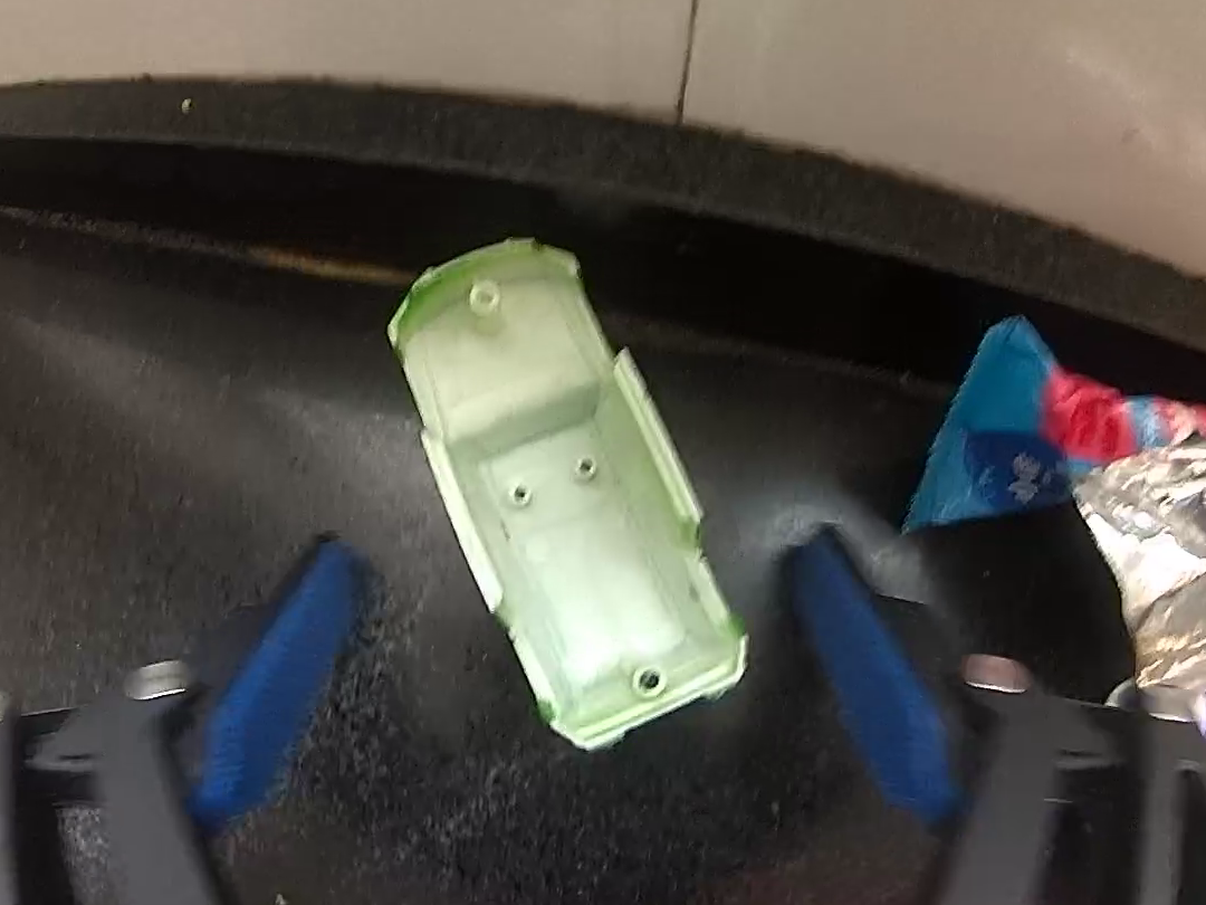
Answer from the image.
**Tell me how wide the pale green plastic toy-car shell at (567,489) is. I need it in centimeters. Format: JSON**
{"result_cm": 3}

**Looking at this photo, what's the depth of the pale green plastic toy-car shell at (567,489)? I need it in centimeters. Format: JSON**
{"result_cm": 11}

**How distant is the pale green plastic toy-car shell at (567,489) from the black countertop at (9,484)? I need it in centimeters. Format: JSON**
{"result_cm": 14}

